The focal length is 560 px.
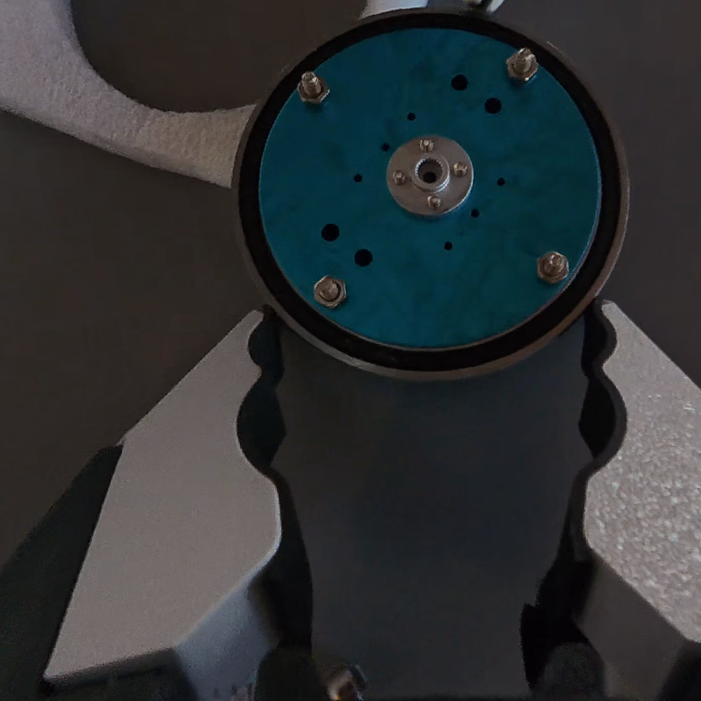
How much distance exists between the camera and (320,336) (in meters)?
0.132

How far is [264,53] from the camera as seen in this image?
0.571 ft

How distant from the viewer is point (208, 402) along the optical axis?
10.4 centimetres

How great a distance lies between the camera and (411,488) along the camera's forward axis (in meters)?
0.145

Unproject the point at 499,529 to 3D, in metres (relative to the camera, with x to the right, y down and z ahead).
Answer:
(0.039, 0.047, 0.139)

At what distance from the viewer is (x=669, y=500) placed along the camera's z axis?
0.073m

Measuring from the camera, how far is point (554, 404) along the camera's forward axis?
142mm

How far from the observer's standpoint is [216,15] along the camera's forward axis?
0.179 metres

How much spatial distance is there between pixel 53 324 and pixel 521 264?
0.128 meters

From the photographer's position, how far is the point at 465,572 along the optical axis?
13.9 centimetres

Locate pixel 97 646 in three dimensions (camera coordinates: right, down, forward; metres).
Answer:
(-0.027, 0.033, 0.067)

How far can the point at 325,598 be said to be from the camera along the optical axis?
5.68 inches

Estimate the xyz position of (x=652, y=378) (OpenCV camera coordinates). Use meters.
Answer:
(0.056, 0.006, 0.096)
